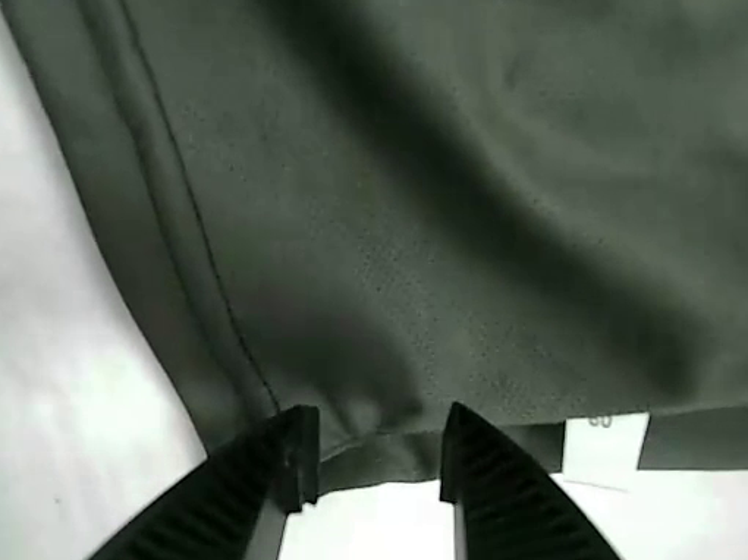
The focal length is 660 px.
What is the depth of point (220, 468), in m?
0.110
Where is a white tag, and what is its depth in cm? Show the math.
Location: (602, 441)
Edge pixels: (563, 446), (640, 453)
Apparent span = √((640 − 563)² + (453 − 446)²) = 77 px
Real span ≈ 1.9 cm
Depth = focal length × real span ÷ apparent span = 660 × 1.9 ÷ 77 = 16.3 cm
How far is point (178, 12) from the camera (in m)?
0.119
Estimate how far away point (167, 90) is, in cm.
12.4
